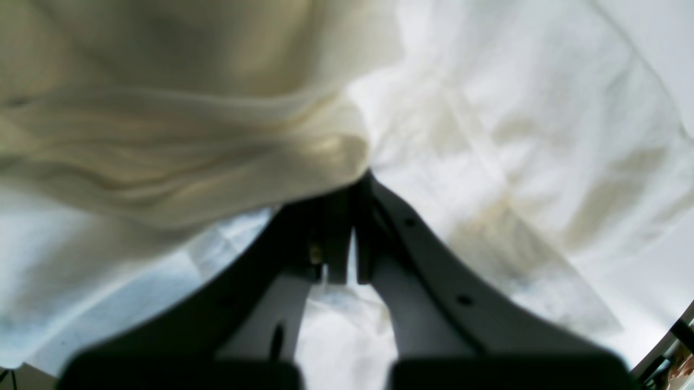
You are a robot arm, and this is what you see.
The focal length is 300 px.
Operator: Depth of pixel x=404, y=231 from the viewer?
a. 2 inches b. 3 inches c. 1 inch
Robot: b.
Operator: Can you tell me which is farther away, pixel x=492, y=372 or pixel x=435, y=271?
a. pixel x=492, y=372 b. pixel x=435, y=271
Robot: b.
Operator: How far is pixel x=440, y=316 from me, looking through this camera? (Unit: inches) No need to be exact.
Robot: 2 inches
Operator: how about pixel x=443, y=331, is it farther than 6 inches from the camera
a. No b. Yes
Robot: a.
Operator: Tell me the distance from the viewpoint to pixel x=145, y=344. (Unit: inches) No need to be exact.
Robot: 2 inches
Operator: Estimate the distance between the camera and pixel x=152, y=329.
a. 2 inches b. 4 inches
Robot: a.
Operator: Calculate the distance from pixel x=145, y=344 to pixel x=435, y=271. (Unit: inches) No need to be exact.
Robot: 2 inches
